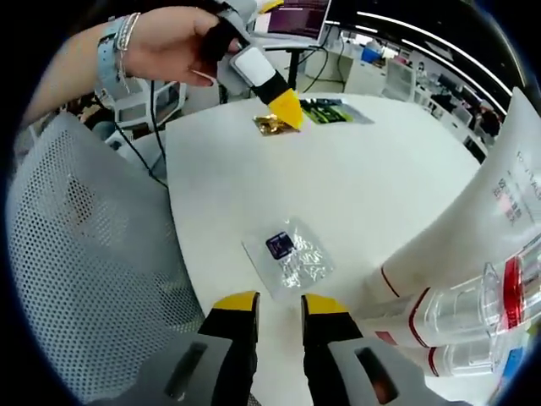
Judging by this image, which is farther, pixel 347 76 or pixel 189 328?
pixel 347 76

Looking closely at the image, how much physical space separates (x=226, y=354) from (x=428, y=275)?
0.357 ft

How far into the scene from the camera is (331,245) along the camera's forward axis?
166 mm

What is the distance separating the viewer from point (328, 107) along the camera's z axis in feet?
1.10

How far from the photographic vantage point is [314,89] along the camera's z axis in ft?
7.65

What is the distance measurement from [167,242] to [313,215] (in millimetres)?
153

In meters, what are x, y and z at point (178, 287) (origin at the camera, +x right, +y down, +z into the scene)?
(-0.093, 0.068, 0.133)

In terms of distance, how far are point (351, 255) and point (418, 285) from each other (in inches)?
3.31

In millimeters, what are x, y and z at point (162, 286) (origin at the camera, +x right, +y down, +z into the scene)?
(-106, 66, 124)

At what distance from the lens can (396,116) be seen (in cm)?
41.1

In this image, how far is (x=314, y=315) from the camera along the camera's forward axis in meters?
0.08

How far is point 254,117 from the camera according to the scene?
0.28 meters

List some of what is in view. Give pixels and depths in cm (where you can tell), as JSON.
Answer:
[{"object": "white table", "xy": [380, 178], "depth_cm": 22.9}, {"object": "grey mesh chair", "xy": [84, 254]}, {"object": "gold sachet", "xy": [272, 125], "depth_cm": 27.2}, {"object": "clear sachet", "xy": [287, 254]}]

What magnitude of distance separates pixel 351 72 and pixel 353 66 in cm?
12.3

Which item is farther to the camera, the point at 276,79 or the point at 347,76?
the point at 347,76

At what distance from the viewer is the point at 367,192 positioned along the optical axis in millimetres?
210

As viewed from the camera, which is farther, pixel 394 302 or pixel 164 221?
pixel 164 221

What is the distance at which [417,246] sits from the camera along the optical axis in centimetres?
8.6
